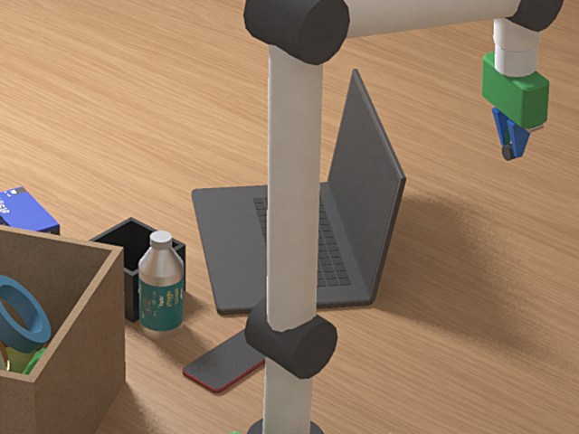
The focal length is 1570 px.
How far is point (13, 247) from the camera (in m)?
2.089
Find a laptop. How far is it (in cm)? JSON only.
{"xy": [343, 220], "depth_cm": 251.4}
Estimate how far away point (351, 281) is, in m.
2.379
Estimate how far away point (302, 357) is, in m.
1.904
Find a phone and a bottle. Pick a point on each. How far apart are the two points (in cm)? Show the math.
Phone: pixel (224, 364), depth ~ 219.7 cm
Bottle: pixel (161, 289), depth ~ 220.8 cm
Offset in the image plane ~ 13.8 cm
Depth offset = 220.8 - 219.7 = 1.1 cm
Distance = sqrt(offset in the image plane**2 + depth offset**2) = sqrt(13.8**2 + 1.1**2) = 13.8 cm
